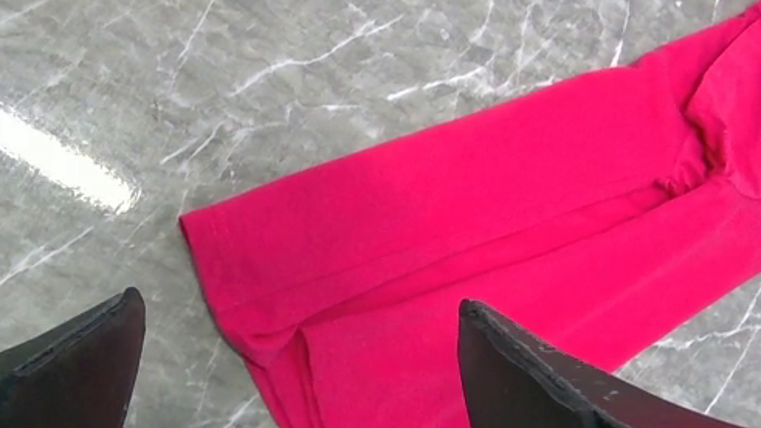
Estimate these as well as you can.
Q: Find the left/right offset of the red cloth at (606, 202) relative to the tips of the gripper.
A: right 8.6 inches
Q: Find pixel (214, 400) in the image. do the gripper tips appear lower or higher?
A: higher
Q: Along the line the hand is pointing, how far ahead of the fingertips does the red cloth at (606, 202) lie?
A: 9.2 inches
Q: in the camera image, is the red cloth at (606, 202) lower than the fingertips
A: no
